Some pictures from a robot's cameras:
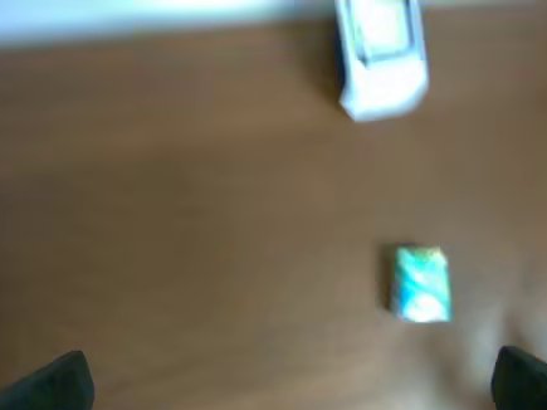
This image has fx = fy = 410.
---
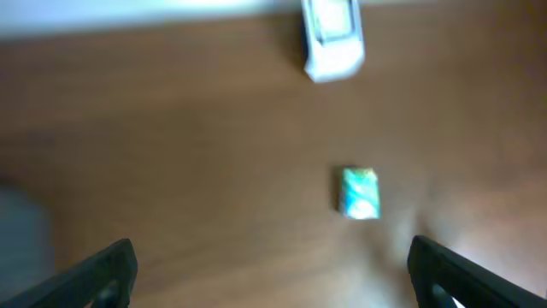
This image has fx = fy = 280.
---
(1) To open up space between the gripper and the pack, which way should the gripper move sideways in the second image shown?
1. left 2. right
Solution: 1
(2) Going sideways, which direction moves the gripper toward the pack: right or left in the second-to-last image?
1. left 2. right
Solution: 2
